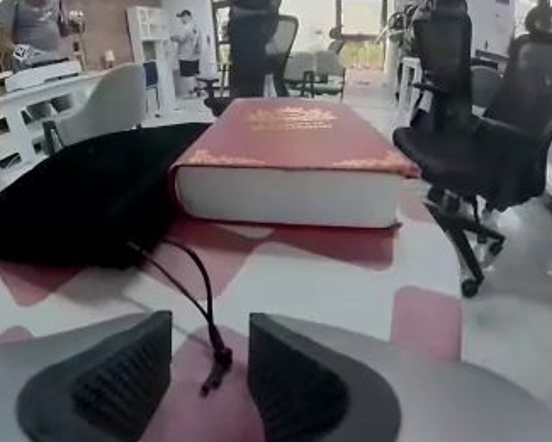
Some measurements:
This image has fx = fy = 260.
Input: Who is nearer to the camera, the spot located at (364, 276) or the drawstring located at (219, 357)? Answer in a sentence.
Output: Looking at the spot located at (364, 276) and the drawstring located at (219, 357), what sits nearer the lens is the drawstring.
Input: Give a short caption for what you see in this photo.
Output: Red book and black pouch on table
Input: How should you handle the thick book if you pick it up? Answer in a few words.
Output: Grip firmly and keep it closed
Input: What distance separates the spot at (252, 289) from the camera? Use a full sentence.
Output: The distance between the camera and the spot at (252, 289) comes out to 5.7 inches.
Input: So how far away from us is the spot at (219, 109) in this picture? Tell me briefly.
Output: The spot at (219, 109) is at a depth of 64.7 inches.
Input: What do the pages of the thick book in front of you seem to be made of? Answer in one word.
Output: Paper
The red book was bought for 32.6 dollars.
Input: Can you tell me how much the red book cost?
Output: The red book cost 32.6 dollars.
